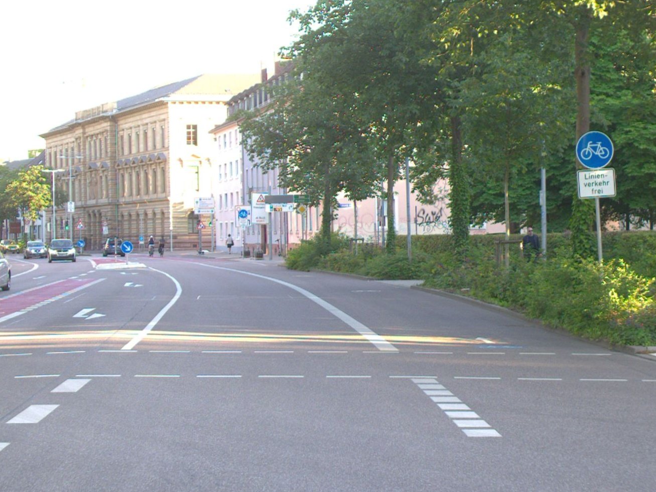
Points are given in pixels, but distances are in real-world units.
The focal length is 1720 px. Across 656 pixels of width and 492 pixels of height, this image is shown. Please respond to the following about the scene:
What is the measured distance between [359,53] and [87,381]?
28928 mm

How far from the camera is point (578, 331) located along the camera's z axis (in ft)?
88.9

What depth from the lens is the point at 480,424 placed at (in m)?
13.8

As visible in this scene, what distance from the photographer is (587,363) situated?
67.6 feet

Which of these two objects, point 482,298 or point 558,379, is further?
point 482,298

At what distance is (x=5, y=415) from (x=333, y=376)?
486 cm

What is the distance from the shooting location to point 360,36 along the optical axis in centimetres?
4545

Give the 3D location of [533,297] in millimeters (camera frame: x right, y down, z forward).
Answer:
(4021, 998, 33710)

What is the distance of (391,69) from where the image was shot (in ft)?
154

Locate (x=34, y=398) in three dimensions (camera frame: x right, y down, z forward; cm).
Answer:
(-271, 140, 1594)

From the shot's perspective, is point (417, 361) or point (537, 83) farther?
point (537, 83)

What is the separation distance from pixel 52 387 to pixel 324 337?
872 cm

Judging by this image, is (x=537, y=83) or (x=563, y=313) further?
(x=537, y=83)

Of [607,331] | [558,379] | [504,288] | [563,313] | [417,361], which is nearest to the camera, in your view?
[558,379]

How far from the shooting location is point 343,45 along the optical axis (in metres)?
43.9

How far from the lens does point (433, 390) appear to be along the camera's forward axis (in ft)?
55.2

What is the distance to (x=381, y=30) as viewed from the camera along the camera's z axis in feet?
145

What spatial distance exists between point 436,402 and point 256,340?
363 inches

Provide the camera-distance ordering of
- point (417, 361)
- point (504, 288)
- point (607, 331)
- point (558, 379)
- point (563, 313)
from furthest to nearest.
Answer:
point (504, 288) > point (563, 313) > point (607, 331) > point (417, 361) > point (558, 379)

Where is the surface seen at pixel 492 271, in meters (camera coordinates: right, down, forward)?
(3.87, 0.60, 40.48)

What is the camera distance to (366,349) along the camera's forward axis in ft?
75.0

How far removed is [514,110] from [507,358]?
1775cm

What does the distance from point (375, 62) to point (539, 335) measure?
20334 mm
